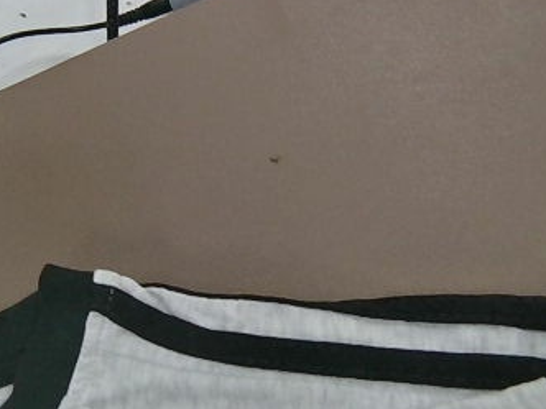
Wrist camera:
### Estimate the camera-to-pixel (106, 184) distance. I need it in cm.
29.6 cm

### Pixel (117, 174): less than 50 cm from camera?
yes

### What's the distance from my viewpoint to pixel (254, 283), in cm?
27.5 cm

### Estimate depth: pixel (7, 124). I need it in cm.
31.1 cm

